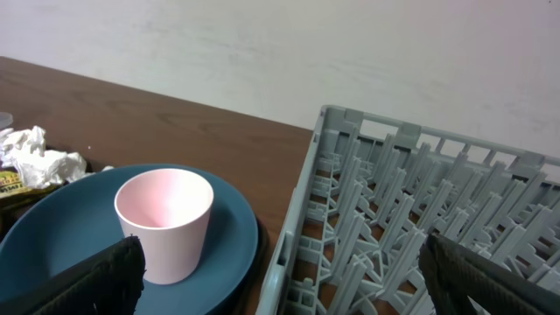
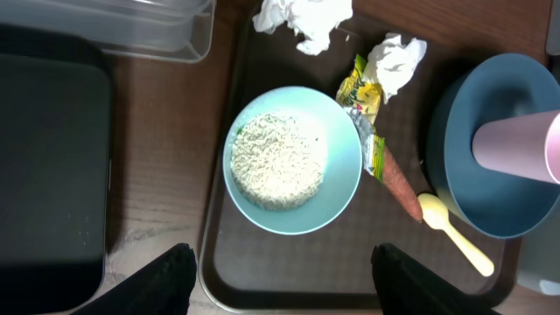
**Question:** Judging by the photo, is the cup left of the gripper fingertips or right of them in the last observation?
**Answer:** Right

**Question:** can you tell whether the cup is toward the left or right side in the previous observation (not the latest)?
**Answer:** Left

